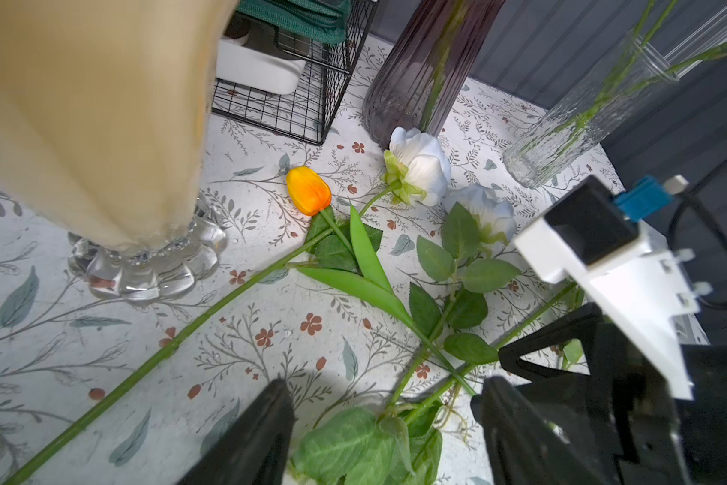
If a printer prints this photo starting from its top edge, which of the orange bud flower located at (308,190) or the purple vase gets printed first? The purple vase
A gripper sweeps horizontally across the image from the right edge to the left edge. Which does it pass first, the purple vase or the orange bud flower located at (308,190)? The purple vase
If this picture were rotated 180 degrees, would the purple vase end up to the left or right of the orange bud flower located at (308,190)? Left
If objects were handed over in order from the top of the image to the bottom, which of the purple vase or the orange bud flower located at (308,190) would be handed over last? The orange bud flower
